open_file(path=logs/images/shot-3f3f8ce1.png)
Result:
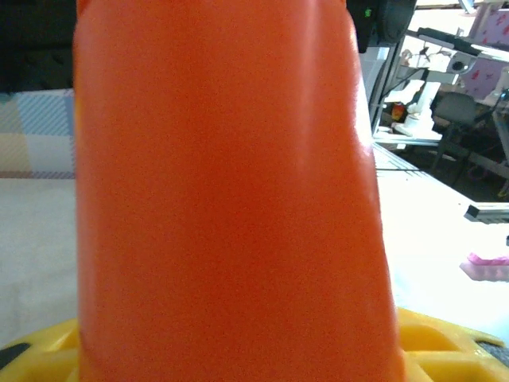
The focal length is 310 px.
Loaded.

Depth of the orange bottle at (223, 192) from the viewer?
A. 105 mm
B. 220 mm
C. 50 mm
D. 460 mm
C
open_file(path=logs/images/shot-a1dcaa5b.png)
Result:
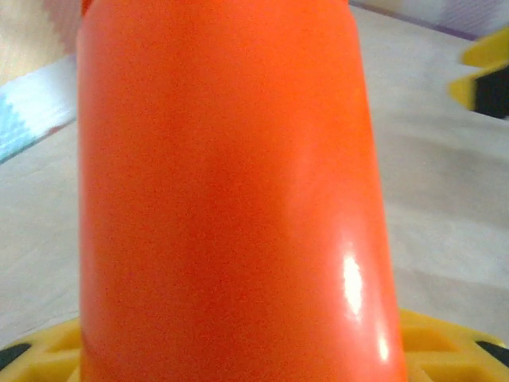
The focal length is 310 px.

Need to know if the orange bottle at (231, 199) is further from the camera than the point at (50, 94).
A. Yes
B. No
B
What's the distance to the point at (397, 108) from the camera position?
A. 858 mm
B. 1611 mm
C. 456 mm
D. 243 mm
C
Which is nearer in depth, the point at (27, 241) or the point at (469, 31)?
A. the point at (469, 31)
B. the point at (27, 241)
B
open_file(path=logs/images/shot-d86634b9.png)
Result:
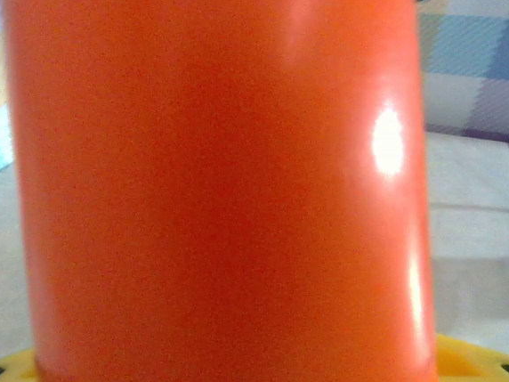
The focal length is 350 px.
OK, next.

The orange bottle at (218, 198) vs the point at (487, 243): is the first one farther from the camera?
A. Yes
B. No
B
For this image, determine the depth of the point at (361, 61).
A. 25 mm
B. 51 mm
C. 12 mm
B
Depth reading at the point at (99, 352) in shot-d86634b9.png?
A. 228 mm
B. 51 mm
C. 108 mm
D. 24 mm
B
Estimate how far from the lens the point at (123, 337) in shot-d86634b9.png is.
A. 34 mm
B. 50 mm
B
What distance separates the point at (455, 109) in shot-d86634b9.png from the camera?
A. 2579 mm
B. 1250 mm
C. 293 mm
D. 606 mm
D
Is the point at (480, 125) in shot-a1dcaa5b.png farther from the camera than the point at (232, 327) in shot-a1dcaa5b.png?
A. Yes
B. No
A
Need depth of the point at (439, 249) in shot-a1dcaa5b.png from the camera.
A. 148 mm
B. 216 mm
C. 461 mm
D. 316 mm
D
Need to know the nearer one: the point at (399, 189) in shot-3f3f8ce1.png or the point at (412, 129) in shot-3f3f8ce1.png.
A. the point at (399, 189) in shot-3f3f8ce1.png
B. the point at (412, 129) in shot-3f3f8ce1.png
A
